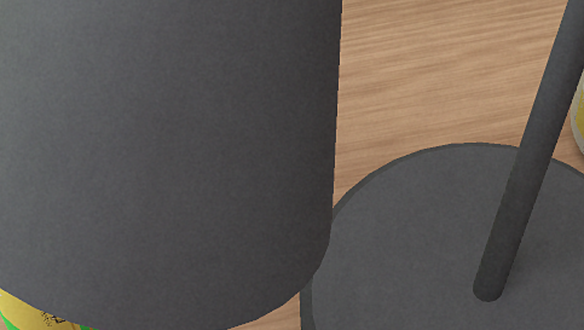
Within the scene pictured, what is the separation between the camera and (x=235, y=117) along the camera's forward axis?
24.8 cm

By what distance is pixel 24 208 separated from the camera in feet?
0.848

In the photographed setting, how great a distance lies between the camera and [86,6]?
9.46 inches

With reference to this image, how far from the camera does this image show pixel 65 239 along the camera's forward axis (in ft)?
0.845

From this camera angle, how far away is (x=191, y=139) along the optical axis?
0.812 feet

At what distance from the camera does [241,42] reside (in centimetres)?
24.1

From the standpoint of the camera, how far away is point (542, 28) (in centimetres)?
65.6
